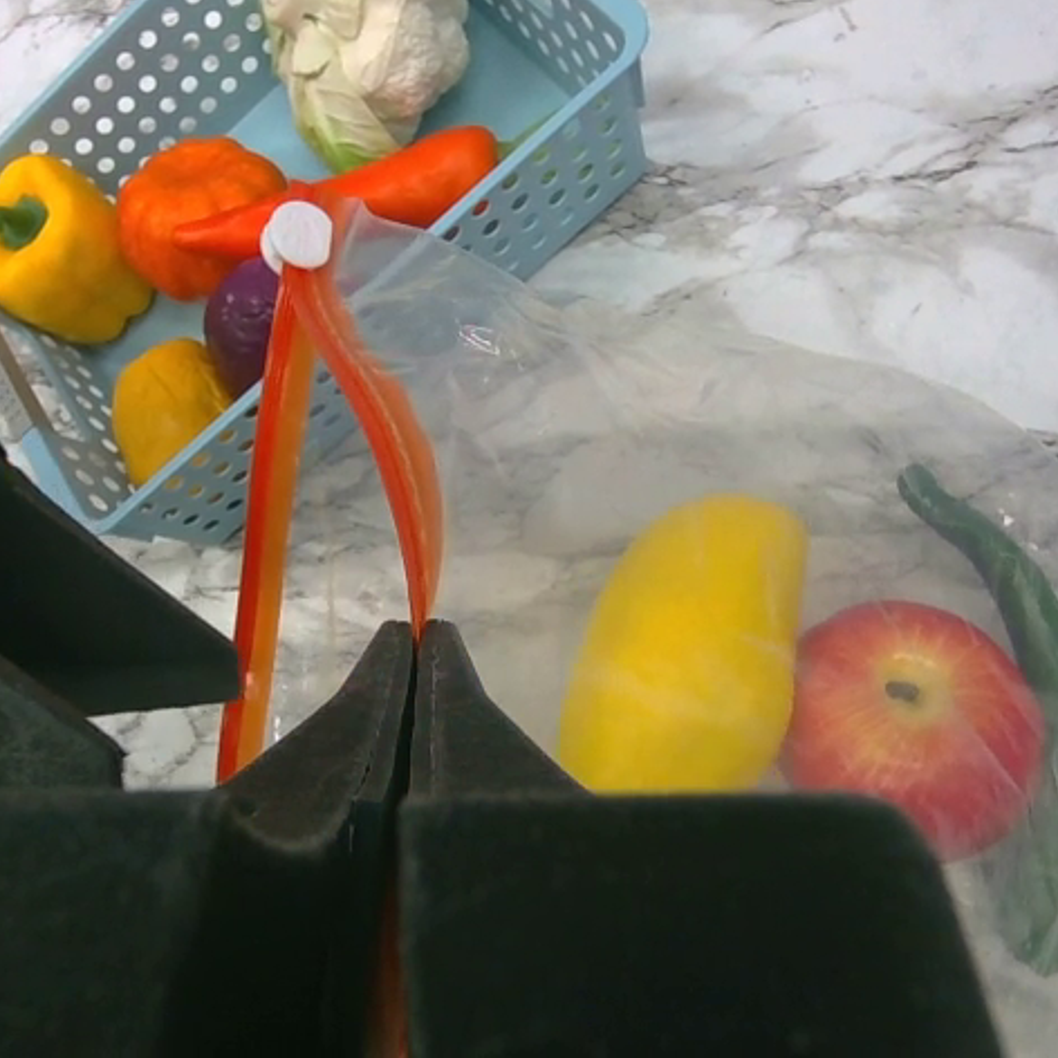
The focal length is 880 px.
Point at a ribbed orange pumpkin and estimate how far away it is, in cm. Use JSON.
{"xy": [196, 207], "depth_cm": 38.6}
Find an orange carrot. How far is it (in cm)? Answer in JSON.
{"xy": [431, 173], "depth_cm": 36.0}
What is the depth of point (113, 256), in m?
0.42
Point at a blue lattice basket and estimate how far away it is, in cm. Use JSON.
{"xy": [577, 151], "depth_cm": 34.4}
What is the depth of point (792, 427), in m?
0.35
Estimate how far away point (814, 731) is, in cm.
25.2
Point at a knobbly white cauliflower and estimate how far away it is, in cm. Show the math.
Location: (364, 39)
Edge pixels: (281, 77), (460, 77)
Size in pixels = 460 - 281 = 179 px
Actual size ≈ 8.0 cm
Distance = focal length × actual size / size in pixels = 880 × 8.0 / 179 = 39.3 cm
